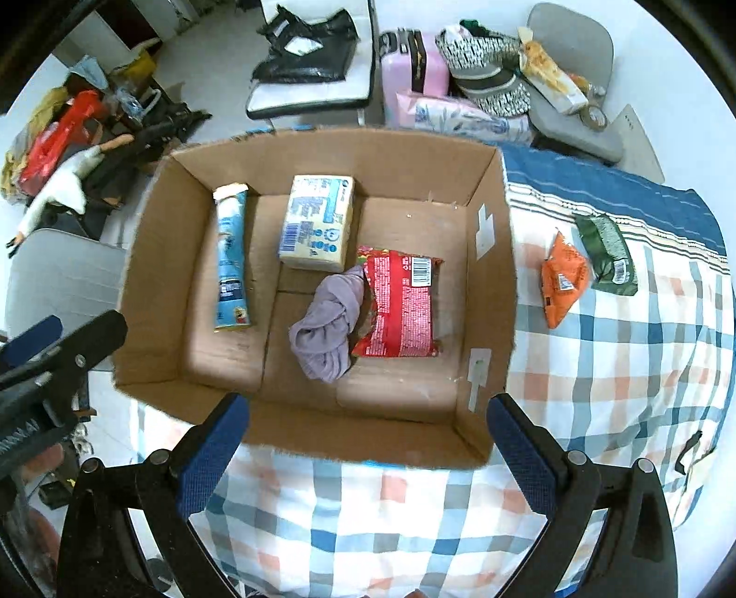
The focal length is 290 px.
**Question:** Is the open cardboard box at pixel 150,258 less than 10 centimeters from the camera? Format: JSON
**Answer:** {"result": false}

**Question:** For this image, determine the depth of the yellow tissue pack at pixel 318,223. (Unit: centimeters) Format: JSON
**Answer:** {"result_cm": 25.9}

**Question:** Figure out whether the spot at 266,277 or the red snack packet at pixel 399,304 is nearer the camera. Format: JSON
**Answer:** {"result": "red snack packet at pixel 399,304"}

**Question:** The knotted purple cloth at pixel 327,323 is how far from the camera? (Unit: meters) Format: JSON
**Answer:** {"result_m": 0.238}

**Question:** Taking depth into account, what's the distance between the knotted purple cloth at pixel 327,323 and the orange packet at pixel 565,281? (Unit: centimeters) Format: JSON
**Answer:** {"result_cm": 23.1}

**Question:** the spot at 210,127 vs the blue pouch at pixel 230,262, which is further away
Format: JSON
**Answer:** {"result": "spot at 210,127"}

